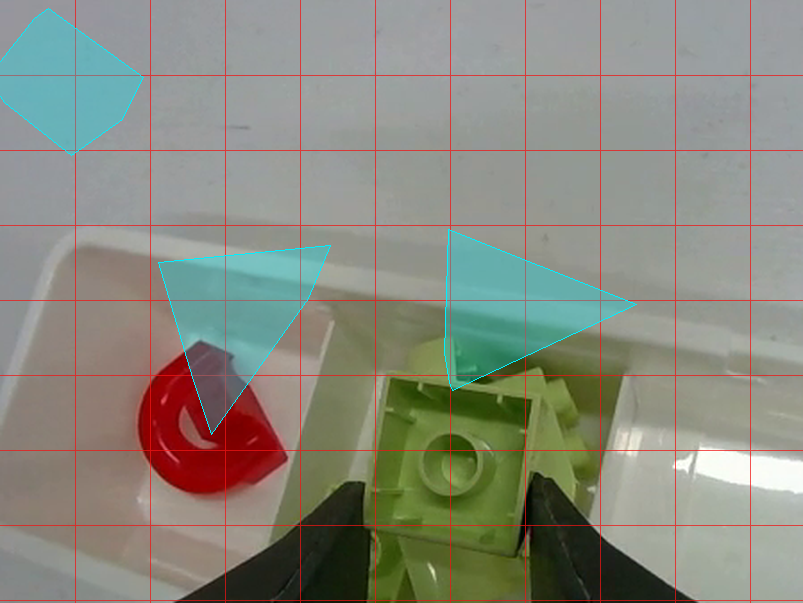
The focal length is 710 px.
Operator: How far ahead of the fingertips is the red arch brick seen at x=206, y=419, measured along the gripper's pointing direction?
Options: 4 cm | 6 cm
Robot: 6 cm
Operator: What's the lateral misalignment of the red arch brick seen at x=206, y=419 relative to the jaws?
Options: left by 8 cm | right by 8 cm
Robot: left by 8 cm
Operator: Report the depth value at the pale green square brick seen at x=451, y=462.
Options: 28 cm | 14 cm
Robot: 14 cm
